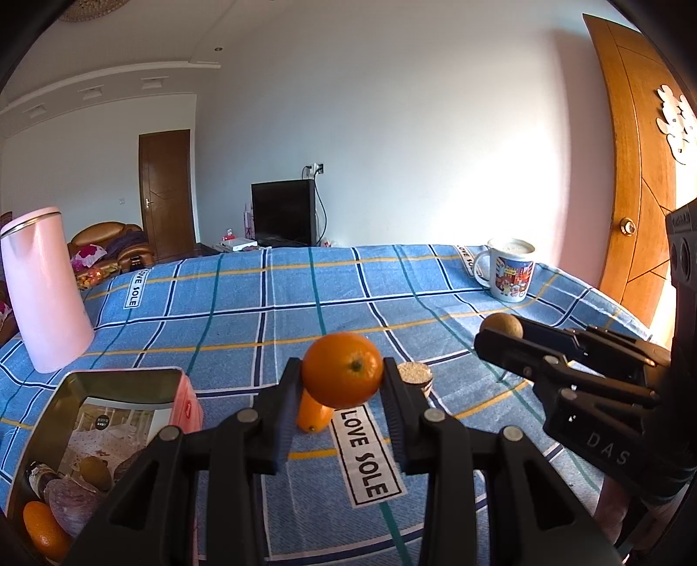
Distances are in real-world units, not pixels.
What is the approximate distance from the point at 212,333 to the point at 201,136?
13.391 ft

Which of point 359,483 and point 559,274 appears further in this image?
point 559,274

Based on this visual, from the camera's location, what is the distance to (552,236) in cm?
83.7

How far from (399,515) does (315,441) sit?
8.4cm

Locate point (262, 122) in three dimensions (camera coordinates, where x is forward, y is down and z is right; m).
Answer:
(1.938, -1.569, -0.703)

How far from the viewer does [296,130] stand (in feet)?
5.526

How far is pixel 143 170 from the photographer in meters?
2.836

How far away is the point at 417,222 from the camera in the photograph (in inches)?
51.01

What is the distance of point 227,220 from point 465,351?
125.82 inches

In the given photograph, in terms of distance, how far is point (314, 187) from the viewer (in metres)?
1.529

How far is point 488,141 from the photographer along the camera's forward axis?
2.929ft

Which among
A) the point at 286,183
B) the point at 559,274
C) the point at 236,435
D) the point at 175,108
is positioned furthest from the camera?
the point at 175,108

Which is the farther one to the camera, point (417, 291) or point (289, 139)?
point (289, 139)

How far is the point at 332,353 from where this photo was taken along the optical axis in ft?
0.331

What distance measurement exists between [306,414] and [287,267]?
0.279m

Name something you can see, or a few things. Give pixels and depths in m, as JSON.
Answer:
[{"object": "blue checked cloth", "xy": [370, 456], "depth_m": 0.166}]

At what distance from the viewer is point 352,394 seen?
97 mm

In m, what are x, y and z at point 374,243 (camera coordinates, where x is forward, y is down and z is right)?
(1.525, -0.321, 0.198)
